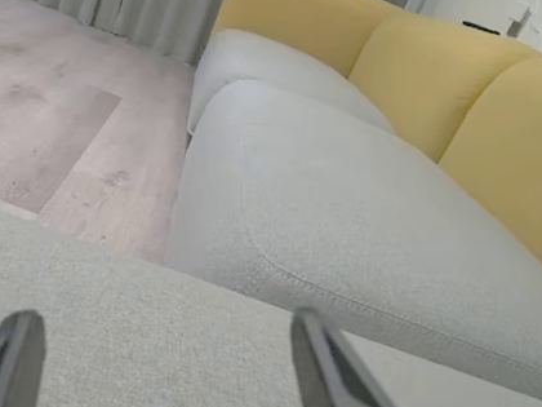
depth of the surface at (74,122)
Roughly is fine.
1.8 meters
in the picture how much farther away the surface at (54,18) is than the surface at (97,384)
Roughly is fine.
2.9 meters
For this image, is the surface at (413,141) less than 5 meters away from the camera?
yes
If you stretched a string from the surface at (413,141) straight to the surface at (97,384), how long would it be? Roughly is fine.
1.7 meters
How far into the scene is the surface at (270,269), counting from the camera? Roughly is fine.
0.6 meters
which is nearer, the surface at (62,182) or the surface at (182,380)
the surface at (182,380)
